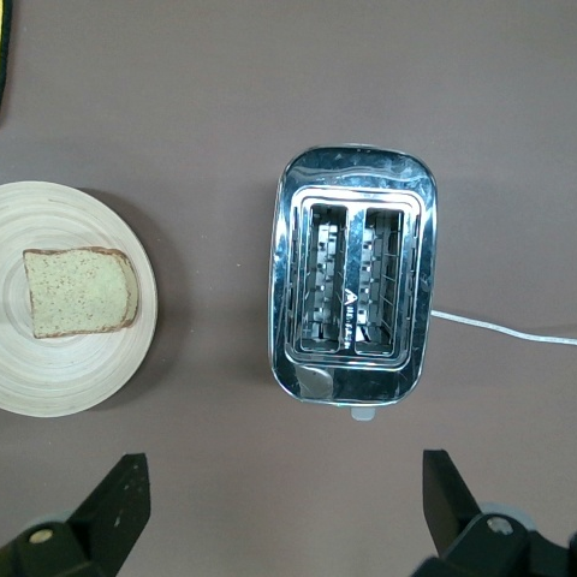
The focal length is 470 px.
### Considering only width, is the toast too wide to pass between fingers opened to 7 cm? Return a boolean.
true

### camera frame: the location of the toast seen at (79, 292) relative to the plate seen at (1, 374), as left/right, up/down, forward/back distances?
right by 11.4 cm, then up by 10.9 cm, then back by 1.7 cm

